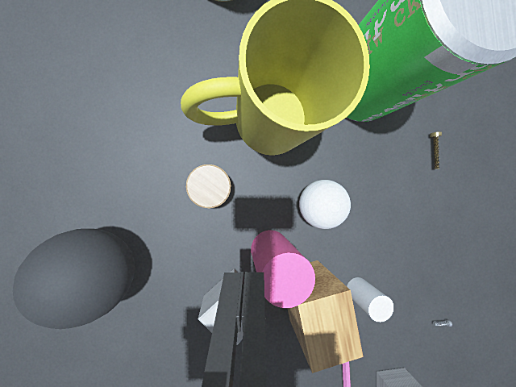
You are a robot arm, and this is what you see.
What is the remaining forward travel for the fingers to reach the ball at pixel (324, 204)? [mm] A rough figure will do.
approximately 60 mm

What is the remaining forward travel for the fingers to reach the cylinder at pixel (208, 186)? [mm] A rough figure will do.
approximately 65 mm

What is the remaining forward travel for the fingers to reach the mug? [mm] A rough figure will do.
approximately 112 mm

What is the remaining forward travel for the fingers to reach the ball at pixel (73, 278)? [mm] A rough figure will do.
approximately 5 mm

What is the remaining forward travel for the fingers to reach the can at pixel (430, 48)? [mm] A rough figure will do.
approximately 40 mm

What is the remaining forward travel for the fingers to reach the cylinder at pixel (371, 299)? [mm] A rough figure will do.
approximately 40 mm

